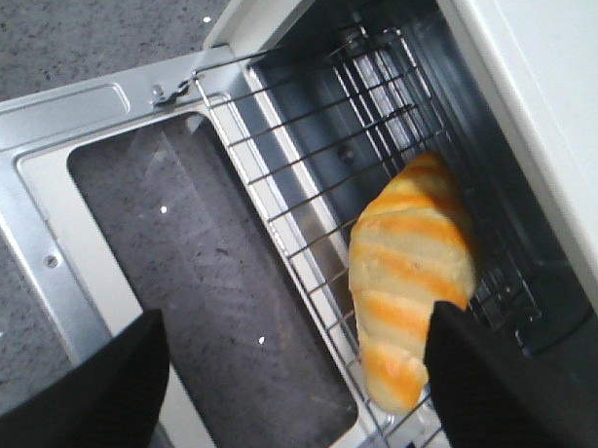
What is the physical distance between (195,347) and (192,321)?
15 mm

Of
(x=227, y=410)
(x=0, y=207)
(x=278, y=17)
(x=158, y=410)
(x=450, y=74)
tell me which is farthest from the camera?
(x=450, y=74)

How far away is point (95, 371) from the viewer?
8.5cm

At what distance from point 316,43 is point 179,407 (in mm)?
239

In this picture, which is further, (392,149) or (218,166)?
(392,149)

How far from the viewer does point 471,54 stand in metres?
0.194

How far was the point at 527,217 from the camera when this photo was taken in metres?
0.386

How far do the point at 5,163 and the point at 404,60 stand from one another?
29.0 centimetres

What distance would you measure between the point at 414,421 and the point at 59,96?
0.957ft

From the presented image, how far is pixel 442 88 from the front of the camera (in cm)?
38.1

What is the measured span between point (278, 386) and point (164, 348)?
233mm

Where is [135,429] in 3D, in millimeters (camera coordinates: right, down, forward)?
(-29, 37, 87)

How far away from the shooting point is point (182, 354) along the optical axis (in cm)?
29.4

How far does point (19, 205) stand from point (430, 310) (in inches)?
8.08

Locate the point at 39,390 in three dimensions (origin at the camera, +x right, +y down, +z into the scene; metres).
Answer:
(-0.133, 0.085, 0.249)

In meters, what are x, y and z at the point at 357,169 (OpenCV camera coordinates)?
(0.043, -0.039, 0.346)

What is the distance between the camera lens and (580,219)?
19.2 centimetres

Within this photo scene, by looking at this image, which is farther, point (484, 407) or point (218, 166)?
point (218, 166)

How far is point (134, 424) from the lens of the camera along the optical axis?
0.285 feet

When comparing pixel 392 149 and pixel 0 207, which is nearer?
pixel 0 207

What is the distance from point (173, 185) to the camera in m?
0.313

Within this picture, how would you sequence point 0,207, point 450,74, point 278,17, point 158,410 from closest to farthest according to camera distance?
point 158,410 → point 0,207 → point 278,17 → point 450,74

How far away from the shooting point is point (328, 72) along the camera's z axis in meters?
0.355
